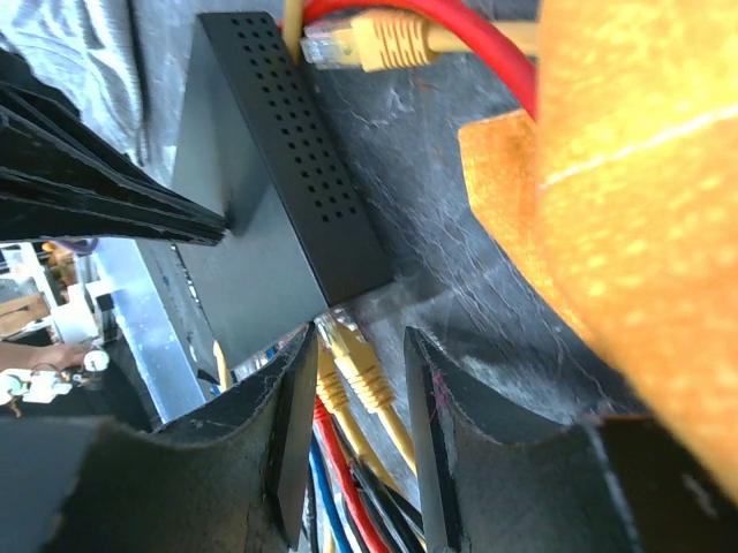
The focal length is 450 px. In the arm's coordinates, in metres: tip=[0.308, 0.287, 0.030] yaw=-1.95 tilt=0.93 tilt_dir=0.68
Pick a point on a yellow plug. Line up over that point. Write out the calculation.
Yellow plug: pixel (368, 371)
Going straight down, the gripper lands at: (360, 340)
Error right in the picture ~ 0.003 m
Error up in the picture ~ -0.011 m
Picture right, in the arm's axes = (cos(yaw), sin(yaw)) = (cos(-1.95), sin(-1.95)) = (-0.370, -0.929)
Picture up, in the arm's axes = (-sin(yaw), cos(yaw)) = (0.929, -0.370)
Move = error right * picture right + error up * picture up = 0.003 * (-0.370, -0.929) + (-0.011) * (0.929, -0.370) = (-0.011, 0.001) m
Goal = tip + move = (0.308, 0.287) + (-0.011, 0.001) = (0.297, 0.288) m
Length of the move = sqrt((-0.011)**2 + 0.001**2) = 0.011 m
Lined up to begin with (within 0.02 m)? 0.011 < 0.02, so yes
